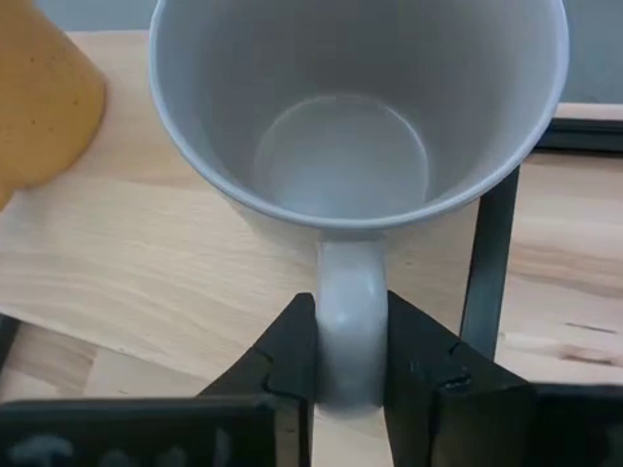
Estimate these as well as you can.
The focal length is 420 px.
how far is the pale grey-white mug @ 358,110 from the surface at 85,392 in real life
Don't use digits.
Thirty-five centimetres.
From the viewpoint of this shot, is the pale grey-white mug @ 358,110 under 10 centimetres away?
No.
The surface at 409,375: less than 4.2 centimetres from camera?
No.
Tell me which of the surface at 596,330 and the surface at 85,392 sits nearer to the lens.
The surface at 596,330.
